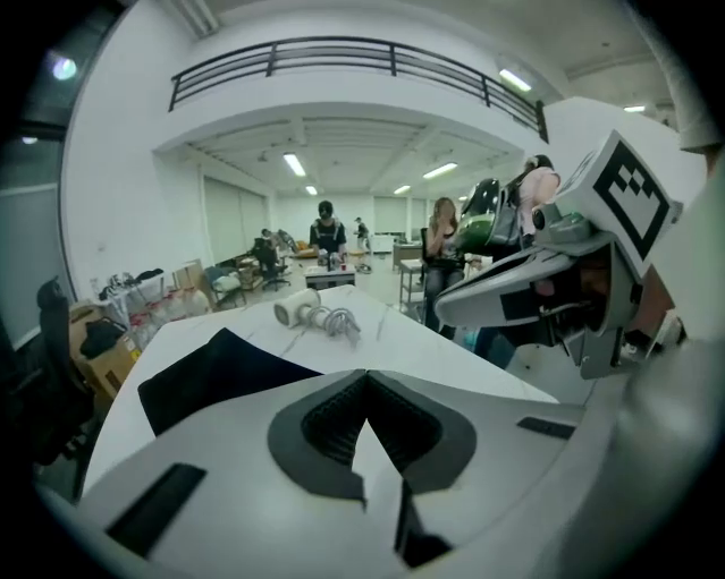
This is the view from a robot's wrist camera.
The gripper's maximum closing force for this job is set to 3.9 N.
So how far is the point at [402, 322] from the dryer at pixel [300, 308]? A rough figure will do. Spell it out.
Answer: twenty-five centimetres
Depth estimate for the point at [249, 262], please. A rough figure will do. Spell it out.
Answer: three hundred seventy-three centimetres
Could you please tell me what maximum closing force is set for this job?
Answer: 3.9 N
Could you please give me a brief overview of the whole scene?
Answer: A gripper is held over a white table in a large, bright room with a railed balcony above. Several people are standing in the background among desks, chairs and boxes. Another gripper-like device with a square marker is visible on the right.
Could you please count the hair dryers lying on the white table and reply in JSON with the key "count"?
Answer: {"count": 1}
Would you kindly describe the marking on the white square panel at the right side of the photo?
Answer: It has a black square marker with a blocky, pixel-like white pattern inside it.
